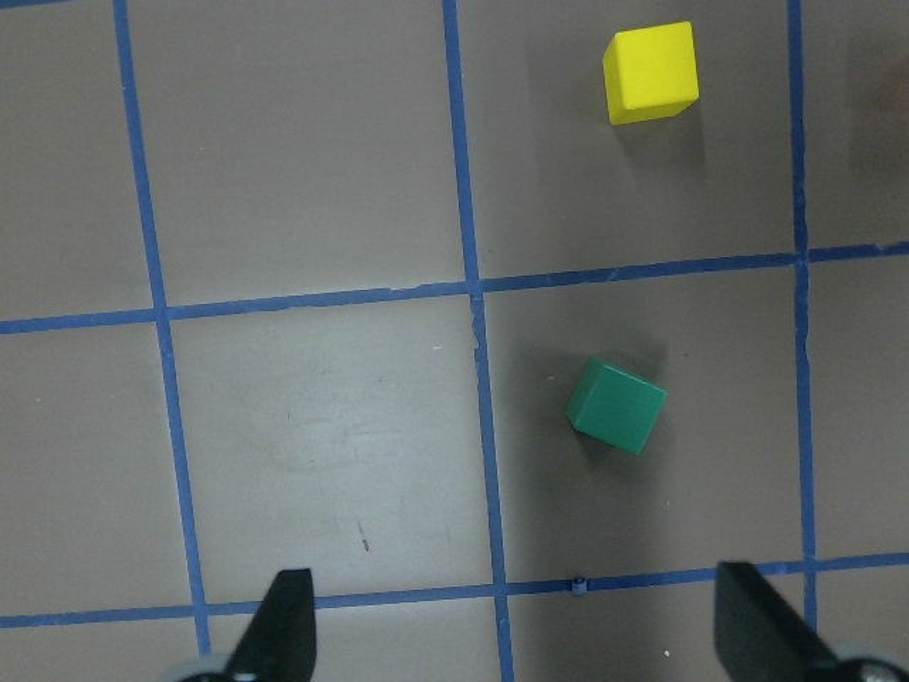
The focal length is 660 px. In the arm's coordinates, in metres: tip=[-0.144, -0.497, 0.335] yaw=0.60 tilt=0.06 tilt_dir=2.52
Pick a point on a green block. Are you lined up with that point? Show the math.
Green block: at (617, 405)
Going straight down, the gripper lands at: (487, 391)
Gap right in the picture ~ 0.087 m
Gap up in the picture ~ -0.005 m
Picture right, in the arm's axes = (cos(yaw), sin(yaw)) = (cos(0.60), sin(0.60)) = (0.825, 0.565)
Picture up, in the arm's axes = (-sin(yaw), cos(yaw)) = (-0.565, 0.825)
Move = gap right * picture right + gap up * picture up = 0.087 * (0.825, 0.565) + (-0.005) * (-0.565, 0.825) = (0.075, 0.045) m
Target = tip + move = (-0.144, -0.497) + (0.075, 0.045) = (-0.069, -0.452) m
Length of the move = sqrt(0.075**2 + 0.045**2) = 0.087 m
Lined up (within 0.02 m)? 0.087 >= 0.02, so no
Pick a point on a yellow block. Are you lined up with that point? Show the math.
Yellow block: at (648, 63)
Going straight down, the gripper lands at: (487, 391)
Gap right in the picture ~ 0.107 m
Gap up in the picture ~ 0.219 m
Picture right, in the arm's axes = (cos(yaw), sin(yaw)) = (cos(0.60), sin(0.60)) = (0.825, 0.565)
Picture up, in the arm's axes = (-sin(yaw), cos(yaw)) = (-0.565, 0.825)
Move = gap right * picture right + gap up * picture up = 0.107 * (0.825, 0.565) + 0.219 * (-0.565, 0.825) = (-0.035, 0.241) m
Target = tip + move = (-0.144, -0.497) + (-0.035, 0.241) = (-0.179, -0.256) m
Length of the move = sqrt((-0.035)**2 + 0.241**2) = 0.244 m
Lined up (within 0.02 m)? 0.244 >= 0.02, so no
